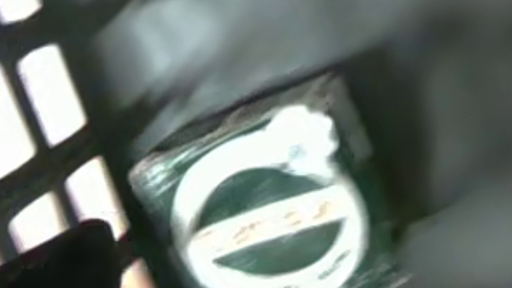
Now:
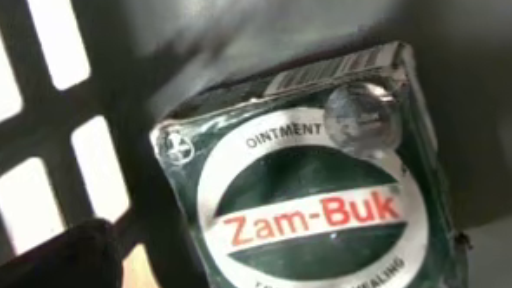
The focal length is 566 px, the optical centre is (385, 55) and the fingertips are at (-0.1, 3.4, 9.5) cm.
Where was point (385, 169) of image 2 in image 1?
[323, 178]
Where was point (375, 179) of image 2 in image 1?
[316, 187]
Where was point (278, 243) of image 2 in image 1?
[245, 249]
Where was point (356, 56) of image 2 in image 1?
[296, 89]
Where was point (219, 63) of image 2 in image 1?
[188, 106]
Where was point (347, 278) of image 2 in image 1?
[304, 271]
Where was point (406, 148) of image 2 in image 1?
[339, 158]
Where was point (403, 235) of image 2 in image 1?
[343, 231]
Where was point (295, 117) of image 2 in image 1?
[248, 143]
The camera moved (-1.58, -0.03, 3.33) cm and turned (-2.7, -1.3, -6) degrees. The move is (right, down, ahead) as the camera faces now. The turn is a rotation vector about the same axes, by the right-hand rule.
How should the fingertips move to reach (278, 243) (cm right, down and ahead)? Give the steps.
Match in image 1: (245, 249)
Lens distortion: small
With the camera's turn undone = (245, 249) rotated by (2.7, 1.3, 6) degrees = (243, 204)
Disparity in y = 204 - 243 = -39 px
Pixels from centre = 204 - 55 = 149 px
Depth = (focal length * move down - pixels from centre * move ahead) / disparity = (566 * (-0.03) - 149 * 3.33) / (-39) = (-16.98 - 496.17) / (-39) = -513.15 / (-39) = 13.2 cm
Right of the camera = (x - centre x) * depth / focal length = (278 - 385) * 13.2 / 566 = -2.5 cm
Down from the camera = (y - centre y) * depth / focal length = (243 - 55) * 13.2 / 566 = 4.4 cm
Offset = (right, down, depth) - fingertips = (-2.5, 4.4, 13.2) - (-0.1, 3.4, 9.5) = (-2.4, 1.0, 3.7) cm
Between the fingers? no
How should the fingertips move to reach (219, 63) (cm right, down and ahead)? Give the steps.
Match in image 1: (188, 106)
Lens distortion: small
With the camera's turn undone = (188, 106) rotated by (2.7, 1.3, 6) degrees = (200, 59)
Disparity in x = 200 - 219 = -19 px
Pixels from centre = 200 - 385 = -185 px
Depth = (focal length * move right - pixels from centre * move ahead) / disparity = (566 * (-1.58) - (-185) * 3.33) / (-19) = (-894.28 - (-616.05)) / (-19) = -278.23 / (-19) = 14.6 cm
Right of the camera = (x - centre x) * depth / focal length = (219 - 385) * 14.6 / 566 = -4.3 cm
Down from the camera = (y - centre y) * depth / focal length = (63 - 55) * 14.6 / 566 = 0.2 cm
Offset = (right, down, depth) - fingertips = (-4.3, 0.2, 14.6) - (-0.1, 3.4, 9.5) = (-4.2, -3.2, 5.1) cm
Between the fingers? no
